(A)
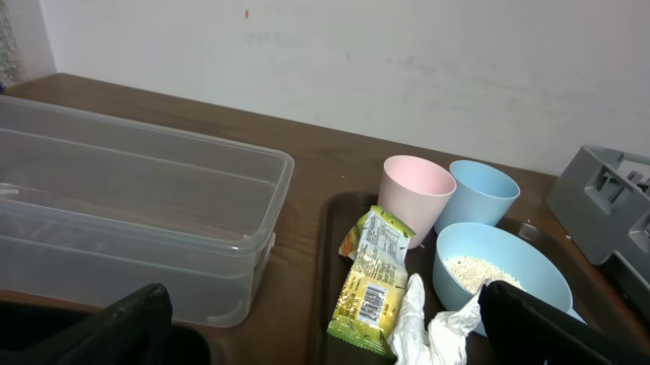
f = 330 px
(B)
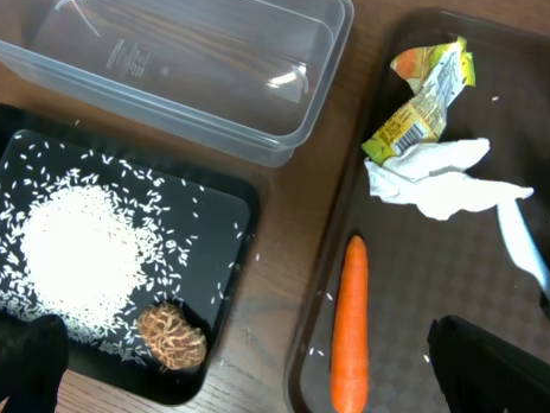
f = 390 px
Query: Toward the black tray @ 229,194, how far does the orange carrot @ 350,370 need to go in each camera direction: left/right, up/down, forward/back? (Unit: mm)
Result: left 98, up 140, forward 58
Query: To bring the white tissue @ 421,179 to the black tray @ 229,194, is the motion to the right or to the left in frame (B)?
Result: left
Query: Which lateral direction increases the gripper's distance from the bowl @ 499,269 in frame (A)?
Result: left
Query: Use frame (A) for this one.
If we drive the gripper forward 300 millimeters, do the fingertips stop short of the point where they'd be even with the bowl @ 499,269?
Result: no
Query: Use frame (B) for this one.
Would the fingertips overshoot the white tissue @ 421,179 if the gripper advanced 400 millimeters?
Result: yes
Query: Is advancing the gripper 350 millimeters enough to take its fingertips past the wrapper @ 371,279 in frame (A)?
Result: yes
